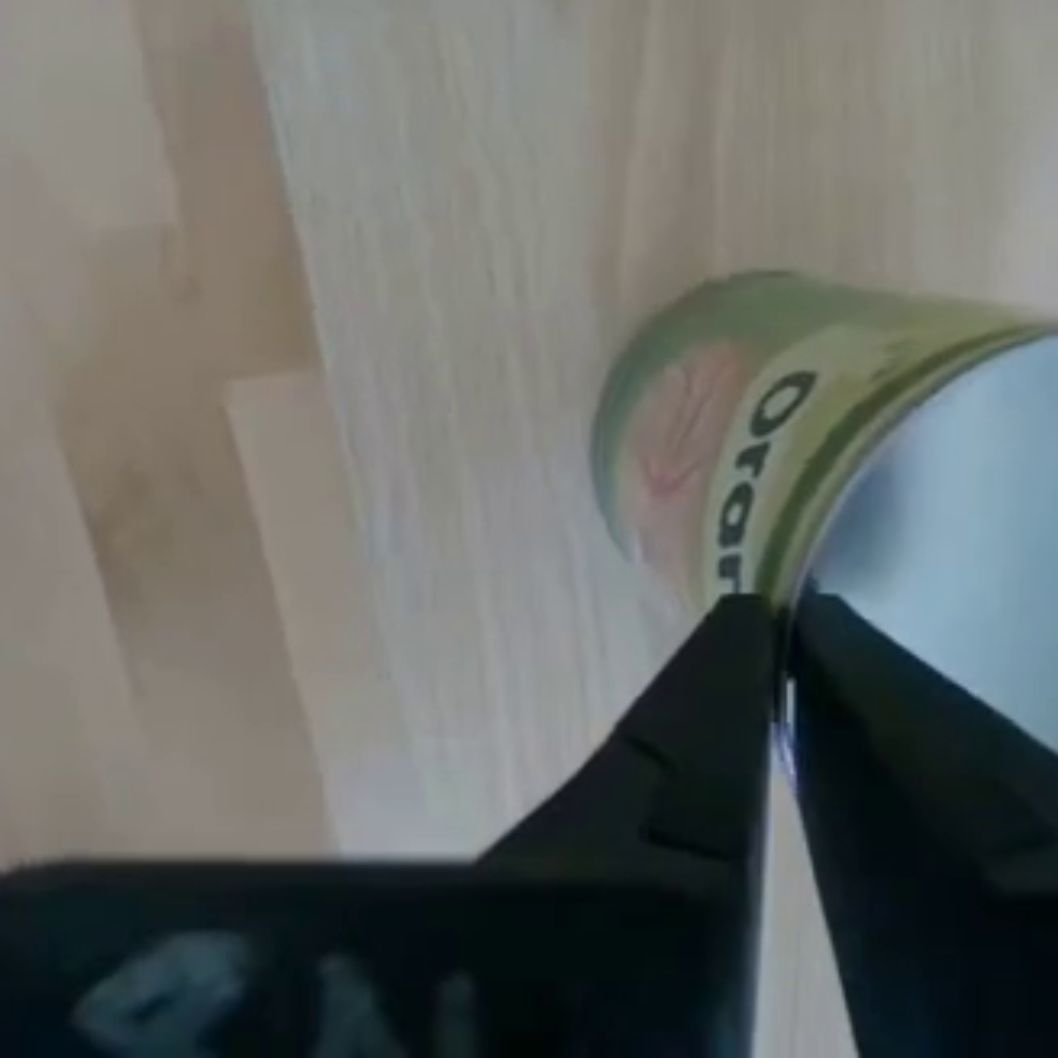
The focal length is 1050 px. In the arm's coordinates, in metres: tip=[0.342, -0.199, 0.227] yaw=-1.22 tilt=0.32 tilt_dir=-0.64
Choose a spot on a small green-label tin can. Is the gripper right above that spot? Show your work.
Small green-label tin can: at (982, 527)
Spot straight below the gripper: (638, 538)
Error right in the image ≈ 0.030 m
Error up in the image ≈ 0.010 m
Image right, in the arm's axes = (cos(yaw), sin(yaw)) = (cos(-1.22), sin(-1.22)) = (0.344, -0.939)
Image up, in the arm's axes = (-sin(yaw), cos(yaw)) = (0.939, 0.344)
Move = error right × image right + error up × image up = 0.030 × (0.344, -0.939) + 0.010 × (0.939, 0.344) = (0.020, -0.025) m
Target = tip + move = (0.342, -0.199) + (0.020, -0.025) = (0.362, -0.224) m
Distance to move = √(0.020² + (-0.025)²) = 0.032 m
Lined up (within 0.02 m)? 0.032 ≥ 0.02, so no
